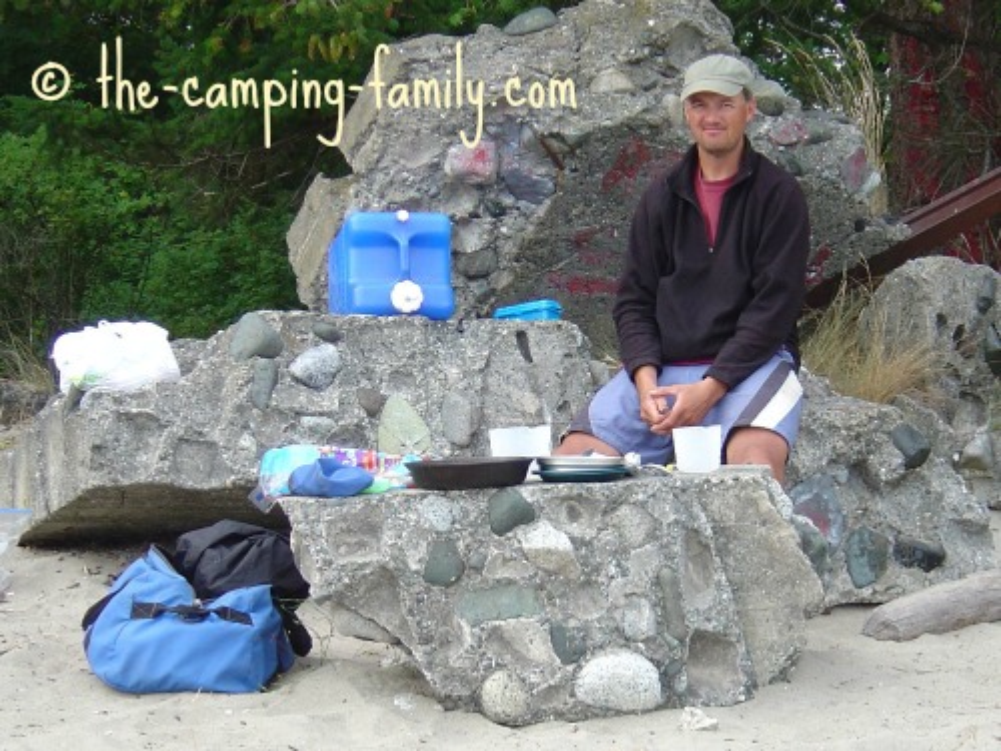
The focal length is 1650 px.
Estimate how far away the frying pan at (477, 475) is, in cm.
422.7
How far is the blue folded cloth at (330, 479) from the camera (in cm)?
430.1
